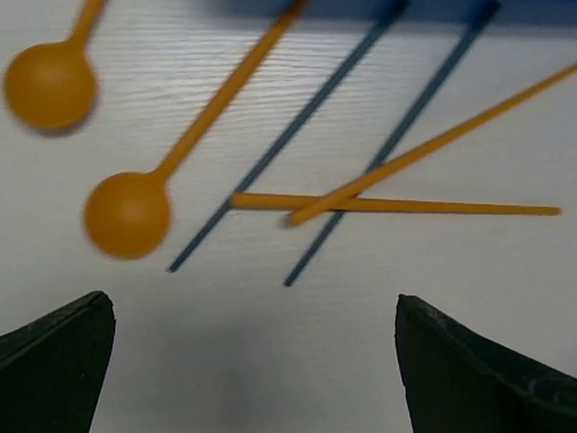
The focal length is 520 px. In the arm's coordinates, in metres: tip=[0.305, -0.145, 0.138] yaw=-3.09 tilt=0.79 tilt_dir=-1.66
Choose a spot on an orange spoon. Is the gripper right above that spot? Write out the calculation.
Orange spoon: pixel (127, 209)
Spot straight below the gripper: (228, 254)
Gap right in the picture ≈ -0.050 m
Gap up in the picture ≈ 0.026 m
Picture right, in the arm's axes = (cos(yaw), sin(yaw)) = (cos(-3.09), sin(-3.09)) = (-0.999, -0.052)
Picture up, in the arm's axes = (-sin(yaw), cos(yaw)) = (0.052, -0.999)
Move = gap right × picture right + gap up × picture up = -0.050 × (-0.999, -0.052) + 0.026 × (0.052, -0.999) = (0.051, -0.023) m
Target = tip + move = (0.305, -0.145) + (0.051, -0.023) = (0.356, -0.168) m
Length of the move = √(0.051² + (-0.023)²) = 0.056 m
Lined up (within 0.02 m)? 0.056 ≥ 0.02, so no
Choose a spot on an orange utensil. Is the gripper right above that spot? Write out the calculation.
Orange utensil: pixel (313, 209)
Spot straight below the gripper: (228, 254)
Gap right in the picture ≈ 0.044 m
Gap up in the picture ≈ 0.024 m
Picture right, in the arm's axes = (cos(yaw), sin(yaw)) = (cos(-3.09), sin(-3.09)) = (-0.999, -0.052)
Picture up, in the arm's axes = (-sin(yaw), cos(yaw)) = (0.052, -0.999)
Move = gap right × picture right + gap up × picture up = 0.044 × (-0.999, -0.052) + 0.024 × (0.052, -0.999) = (-0.043, -0.026) m
Target = tip + move = (0.305, -0.145) + (-0.043, -0.026) = (0.262, -0.171) m
Length of the move = √((-0.043)² + (-0.026)²) = 0.050 m
Lined up (within 0.02 m)? 0.050 ≥ 0.02, so no
